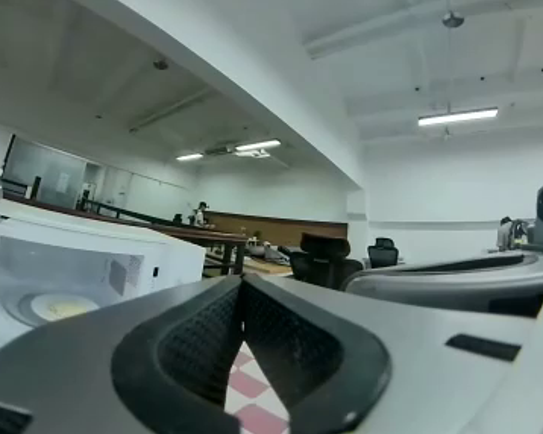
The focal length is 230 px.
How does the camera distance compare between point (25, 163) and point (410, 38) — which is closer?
point (410, 38)

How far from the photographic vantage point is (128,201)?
16.504ft

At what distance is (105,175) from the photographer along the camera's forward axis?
4744 mm

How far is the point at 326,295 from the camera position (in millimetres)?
91

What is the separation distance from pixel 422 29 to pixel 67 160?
711.7 cm

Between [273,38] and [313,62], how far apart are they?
3.131ft

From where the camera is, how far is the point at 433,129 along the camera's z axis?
12.644 feet

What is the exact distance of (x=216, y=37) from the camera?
135.8cm

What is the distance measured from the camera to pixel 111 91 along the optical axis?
3.560m

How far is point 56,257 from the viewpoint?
0.468 meters

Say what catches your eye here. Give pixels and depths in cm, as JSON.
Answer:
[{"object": "pale disc", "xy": [61, 305], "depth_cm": 38.0}]

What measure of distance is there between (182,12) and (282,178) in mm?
4495

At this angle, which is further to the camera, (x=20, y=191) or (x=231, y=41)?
(x=20, y=191)

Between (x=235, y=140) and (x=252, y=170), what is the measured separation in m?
0.882

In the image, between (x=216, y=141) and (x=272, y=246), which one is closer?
(x=272, y=246)

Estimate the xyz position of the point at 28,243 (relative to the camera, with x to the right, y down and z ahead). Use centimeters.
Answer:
(-59.6, 10.8, 40.0)

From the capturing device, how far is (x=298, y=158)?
5.305 meters

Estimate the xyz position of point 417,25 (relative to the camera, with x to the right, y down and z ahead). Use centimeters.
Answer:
(180.2, -204.2, 187.4)
